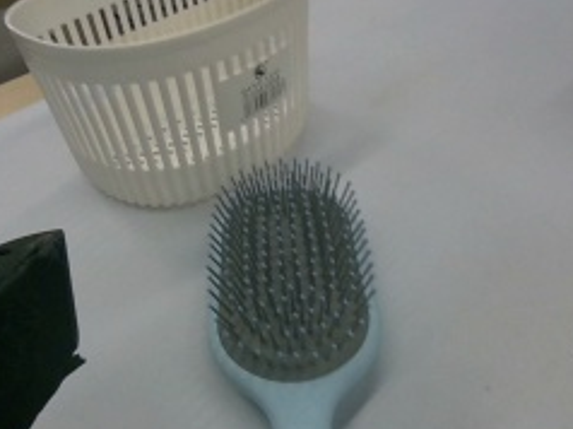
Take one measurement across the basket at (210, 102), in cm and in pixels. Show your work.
True size: about 13.9 cm
Edges: (27, 63), (306, 63)
Size in the image = 306 - 27 = 279 px
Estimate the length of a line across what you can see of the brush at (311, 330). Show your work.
True size: about 7.0 cm
Edges: (210, 330), (379, 330)
Size in the image = 379 - 210 = 169 px
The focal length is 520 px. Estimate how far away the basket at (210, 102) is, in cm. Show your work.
Distance from the camera = focal length * true size / size in the image = 520 * 13.9 / 279 = 25.9 cm
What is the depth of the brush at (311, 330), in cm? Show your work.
Distance from the camera = focal length * true size / size in the image = 520 * 7.0 / 169 = 21.5 cm
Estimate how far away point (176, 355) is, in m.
0.23
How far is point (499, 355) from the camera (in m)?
0.22
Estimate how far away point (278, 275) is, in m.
0.22
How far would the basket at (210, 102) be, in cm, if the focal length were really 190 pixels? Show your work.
Distance from the camera = focal length * true size / size in the image = 190 * 13.9 / 279 = 9.5 cm
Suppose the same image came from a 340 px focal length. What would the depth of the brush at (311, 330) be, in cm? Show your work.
Distance from the camera = focal length * true size / size in the image = 340 * 7.0 / 169 = 14.1 cm
